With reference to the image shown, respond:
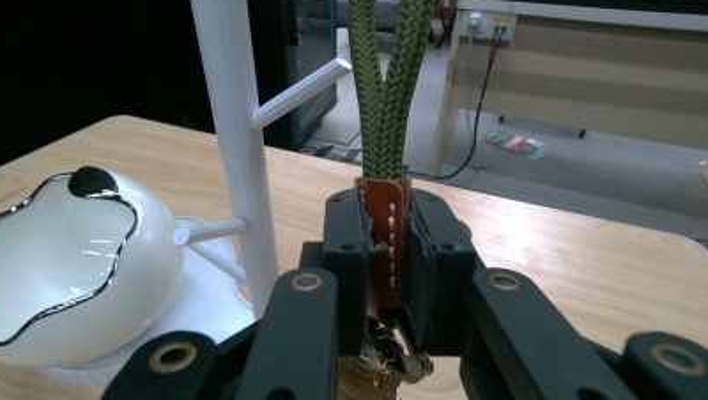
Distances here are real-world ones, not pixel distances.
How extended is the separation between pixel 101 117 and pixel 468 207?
4.113 feet

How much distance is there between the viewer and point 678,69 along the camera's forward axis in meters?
1.13

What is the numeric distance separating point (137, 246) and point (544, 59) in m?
1.34

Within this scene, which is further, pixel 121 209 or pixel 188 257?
pixel 188 257

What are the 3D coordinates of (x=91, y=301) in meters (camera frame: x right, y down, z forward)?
(-0.146, 0.057, 0.210)

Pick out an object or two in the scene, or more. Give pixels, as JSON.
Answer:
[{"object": "green rope-loop keychain", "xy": [381, 80]}]

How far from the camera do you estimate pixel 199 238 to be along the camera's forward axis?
14.8cm

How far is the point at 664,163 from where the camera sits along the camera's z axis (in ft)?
5.83

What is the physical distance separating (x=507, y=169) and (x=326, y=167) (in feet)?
4.62

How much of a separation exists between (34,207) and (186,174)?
0.654 feet

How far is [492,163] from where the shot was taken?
173.3 centimetres

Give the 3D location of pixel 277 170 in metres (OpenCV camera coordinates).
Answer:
(-0.096, -0.036, 0.478)

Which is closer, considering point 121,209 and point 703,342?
point 121,209

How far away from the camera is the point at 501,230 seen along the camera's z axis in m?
0.40

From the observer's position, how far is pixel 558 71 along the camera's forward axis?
1.24m

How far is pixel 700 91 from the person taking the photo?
3.760ft

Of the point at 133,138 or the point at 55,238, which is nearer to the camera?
the point at 55,238

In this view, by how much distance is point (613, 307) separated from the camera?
1.053 feet
